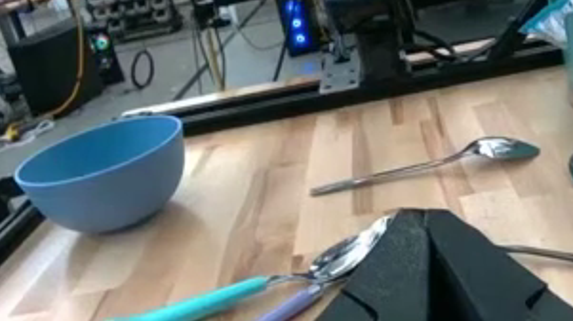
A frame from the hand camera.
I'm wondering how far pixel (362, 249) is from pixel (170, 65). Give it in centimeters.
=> about 397.2 centimeters
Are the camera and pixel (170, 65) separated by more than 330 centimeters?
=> yes
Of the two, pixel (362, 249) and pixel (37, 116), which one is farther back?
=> pixel (37, 116)
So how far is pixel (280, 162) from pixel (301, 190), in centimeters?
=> about 7.6 centimeters
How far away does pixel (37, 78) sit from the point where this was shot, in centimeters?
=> about 371.7 centimeters
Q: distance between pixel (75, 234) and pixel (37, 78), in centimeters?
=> about 341.0 centimeters
